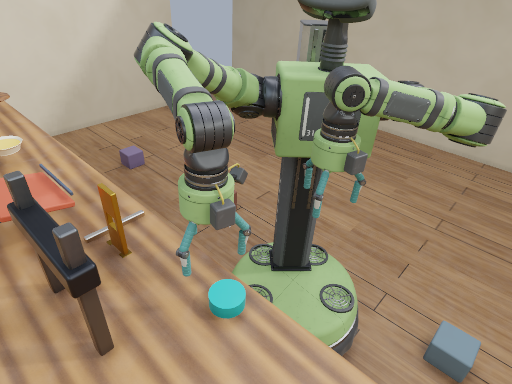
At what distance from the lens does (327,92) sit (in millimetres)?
568

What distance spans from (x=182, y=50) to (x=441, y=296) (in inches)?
66.41

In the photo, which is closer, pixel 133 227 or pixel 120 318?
pixel 120 318

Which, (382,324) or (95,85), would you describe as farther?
(95,85)

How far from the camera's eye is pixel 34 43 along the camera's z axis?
2602 mm

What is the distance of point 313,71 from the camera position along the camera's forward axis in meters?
0.874

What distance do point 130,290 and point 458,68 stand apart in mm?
3066

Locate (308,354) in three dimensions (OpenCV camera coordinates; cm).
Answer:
(8.8, 27.4, 57.6)

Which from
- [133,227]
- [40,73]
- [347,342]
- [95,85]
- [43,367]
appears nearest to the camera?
[43,367]

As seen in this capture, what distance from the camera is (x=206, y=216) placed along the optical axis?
19.36 inches

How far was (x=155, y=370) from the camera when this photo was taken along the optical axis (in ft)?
1.777

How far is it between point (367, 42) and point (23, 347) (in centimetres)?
340.1

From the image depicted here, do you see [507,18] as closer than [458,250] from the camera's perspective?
No

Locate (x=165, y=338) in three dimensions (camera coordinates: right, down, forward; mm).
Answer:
(-156, 252, 588)

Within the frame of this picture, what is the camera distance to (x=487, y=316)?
1602mm

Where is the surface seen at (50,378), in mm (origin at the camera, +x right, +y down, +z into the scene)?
(-315, 286, 524)

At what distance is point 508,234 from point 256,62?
10.366ft

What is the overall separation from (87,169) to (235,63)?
146.67 inches

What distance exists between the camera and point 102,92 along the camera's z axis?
3139 mm

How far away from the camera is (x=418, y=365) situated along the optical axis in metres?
1.387

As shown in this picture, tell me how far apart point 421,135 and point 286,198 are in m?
2.446

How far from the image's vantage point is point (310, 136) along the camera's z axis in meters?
0.919

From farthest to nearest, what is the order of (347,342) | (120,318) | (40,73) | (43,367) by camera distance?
(40,73)
(347,342)
(120,318)
(43,367)
